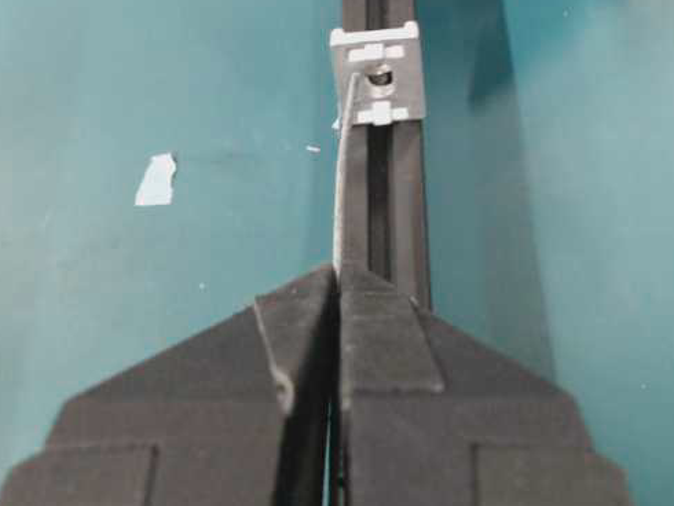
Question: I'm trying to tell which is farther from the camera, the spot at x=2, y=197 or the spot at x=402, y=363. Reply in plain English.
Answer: Depth comparison of the spot at x=2, y=197 and the spot at x=402, y=363: the farther is the spot at x=2, y=197.

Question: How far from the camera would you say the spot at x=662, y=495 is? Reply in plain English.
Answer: The spot at x=662, y=495 appears at a camera distance of 19.3 centimetres.

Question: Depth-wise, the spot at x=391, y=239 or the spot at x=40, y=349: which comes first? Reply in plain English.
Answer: In the comparison between the spot at x=391, y=239 and the spot at x=40, y=349, the closer to the camera is the spot at x=391, y=239.

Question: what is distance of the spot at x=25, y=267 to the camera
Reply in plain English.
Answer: Relative to the camera, the spot at x=25, y=267 sits at a depth of 25.0 centimetres.

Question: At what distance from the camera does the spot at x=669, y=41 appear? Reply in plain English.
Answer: The distance between the lens and the spot at x=669, y=41 is 26.3 centimetres.

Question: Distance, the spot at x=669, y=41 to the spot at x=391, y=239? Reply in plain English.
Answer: Measured in 3D, the distance from the spot at x=669, y=41 to the spot at x=391, y=239 is 12.4 centimetres.

